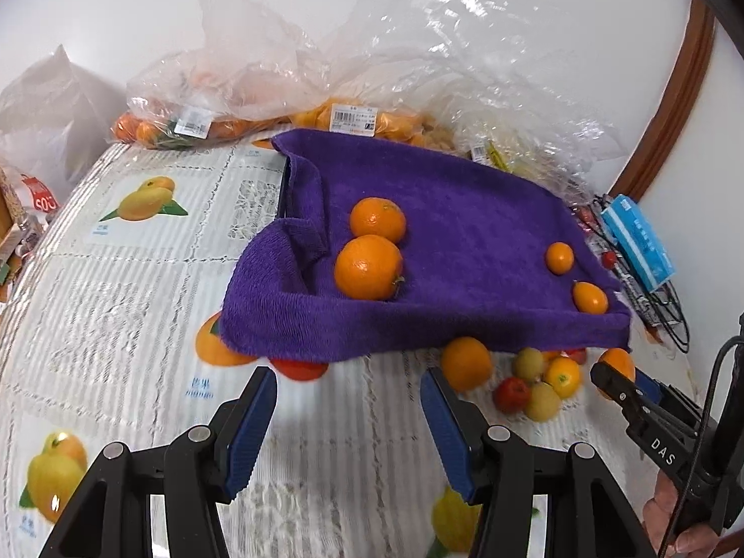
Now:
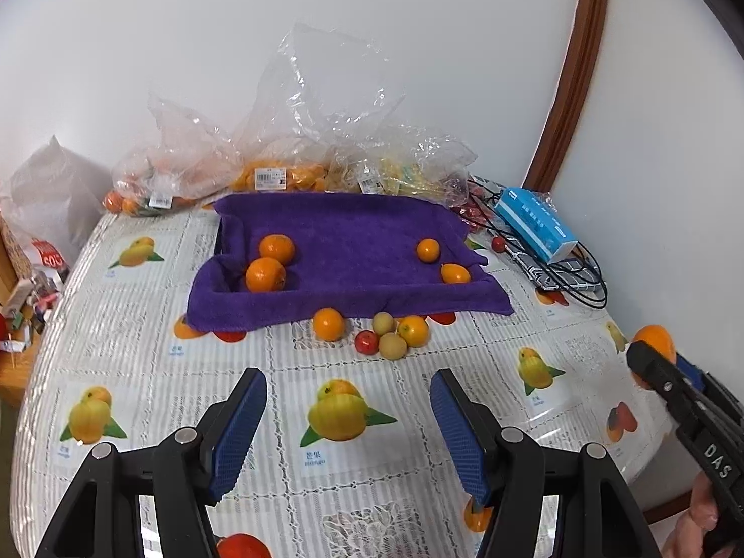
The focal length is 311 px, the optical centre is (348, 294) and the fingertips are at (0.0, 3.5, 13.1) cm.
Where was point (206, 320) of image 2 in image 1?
[260, 338]
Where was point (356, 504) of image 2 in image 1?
out of view
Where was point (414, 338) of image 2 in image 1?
[567, 392]
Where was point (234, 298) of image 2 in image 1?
[321, 307]
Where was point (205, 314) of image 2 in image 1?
[259, 327]
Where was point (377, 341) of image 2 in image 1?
[529, 394]
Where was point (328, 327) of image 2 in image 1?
[467, 368]
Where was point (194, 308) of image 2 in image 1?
[239, 312]
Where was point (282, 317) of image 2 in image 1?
[394, 345]
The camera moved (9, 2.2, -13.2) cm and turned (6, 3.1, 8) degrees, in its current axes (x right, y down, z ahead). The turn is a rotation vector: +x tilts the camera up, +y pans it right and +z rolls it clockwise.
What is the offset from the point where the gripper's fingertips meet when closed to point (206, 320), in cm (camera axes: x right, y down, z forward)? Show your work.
Match in image 1: (260, 338)
Lens distortion: small
Without the rotation = (260, 338) rotated by (-6, -3.1, -8) degrees = (249, 386)
Parallax in y = 386 − 320 = 66 px
Pixels from centre = 386 − 294 = 92 px
Depth = (focal length × move down − pixels from centre × move ahead) / parallax = (311 × 2.2 − 92 × (-13.2)) / 66 = (684.2 − (-1214.4)) / 66 = 1898.6 / 66 = 28.8 cm
Right of the camera ≈ -14.2 cm
Down from the camera ≈ 2.6 cm
From the fingertips = (right, down, depth) − fingertips = (-14.2, 2.6, 28.8) − (0.0, 3.5, 13.1) = (-14.2, -0.9, 15.7) cm
Would the fingertips close on that exact spot? no
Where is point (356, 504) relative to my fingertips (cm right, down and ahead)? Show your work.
Match in image 1: out of view, so can't triangulate
Depth ≈ 20.4 cm
Right of the camera ≈ 0.7 cm
Down from the camera ≈ 16.6 cm
From the fingertips = (right, down, depth) − fingertips = (0.7, 16.6, 20.4) − (0.0, 3.5, 13.1) = (0.7, 13.1, 7.3) cm
Would the fingertips close on that exact spot? no
